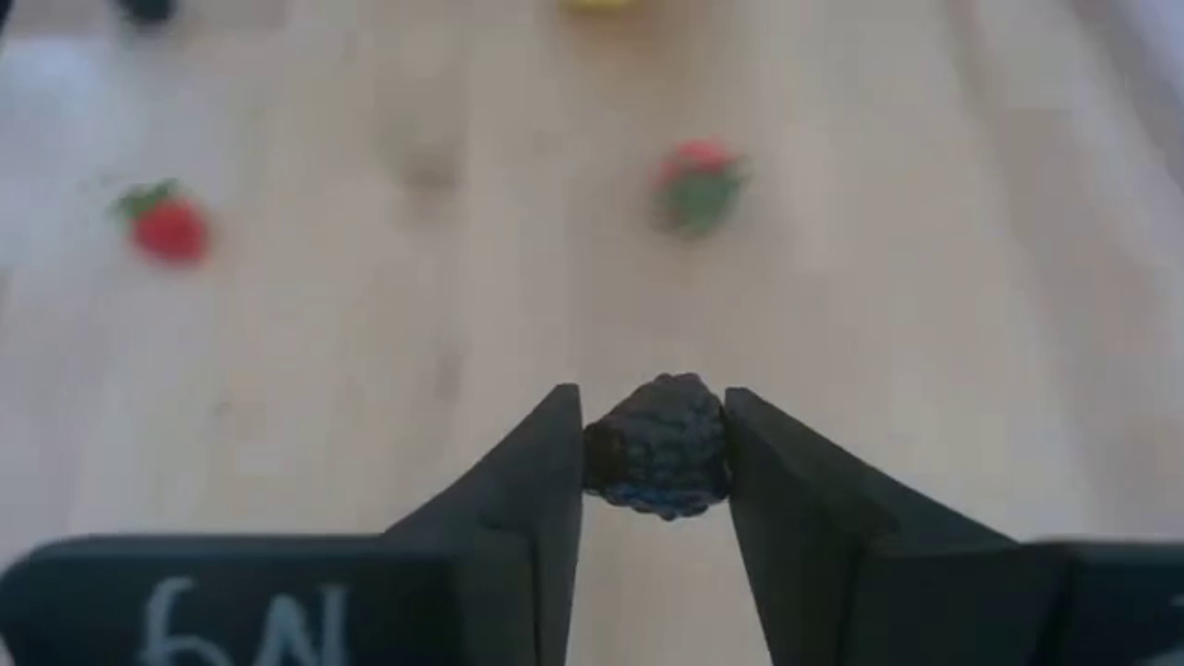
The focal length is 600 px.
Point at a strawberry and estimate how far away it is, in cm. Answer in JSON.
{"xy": [171, 234], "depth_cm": 24.4}
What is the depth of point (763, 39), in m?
0.30
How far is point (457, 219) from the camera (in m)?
0.26
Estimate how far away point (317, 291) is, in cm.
24.6
